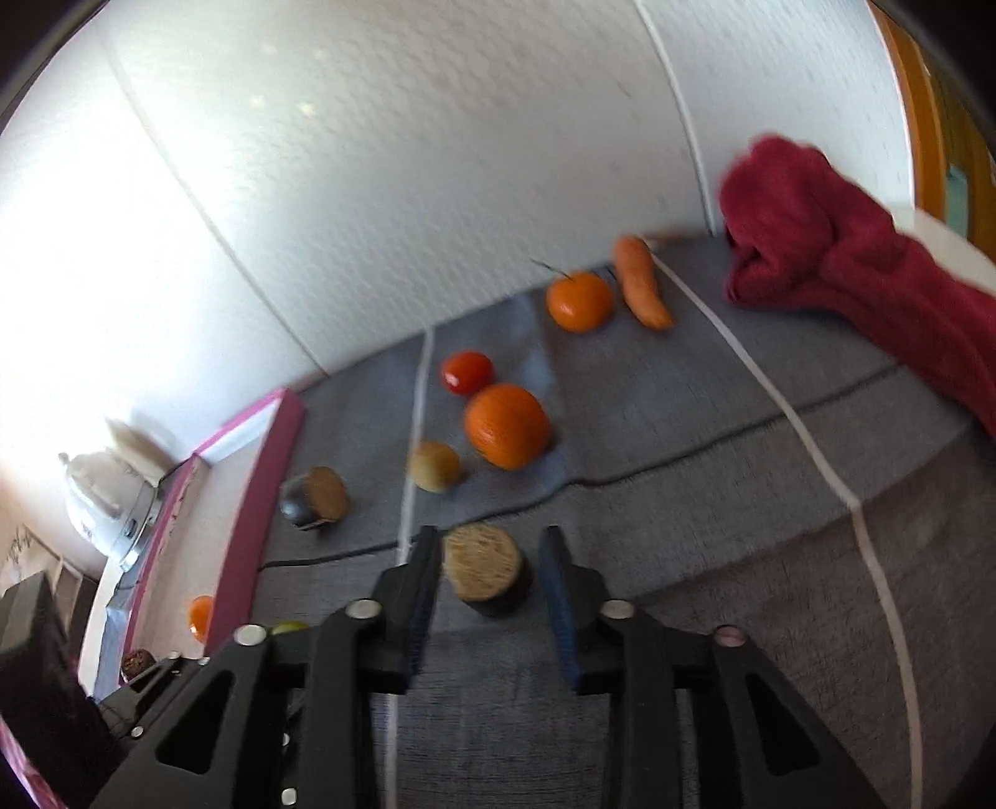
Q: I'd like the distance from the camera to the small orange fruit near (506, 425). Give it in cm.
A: 16.6 centimeters
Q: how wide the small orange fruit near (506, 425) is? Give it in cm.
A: 4.0 centimeters
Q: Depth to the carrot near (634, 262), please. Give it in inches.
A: 8.8 inches
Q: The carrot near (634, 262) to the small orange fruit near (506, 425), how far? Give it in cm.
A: 15.3 centimeters
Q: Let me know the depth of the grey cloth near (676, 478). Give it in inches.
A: 5.7 inches
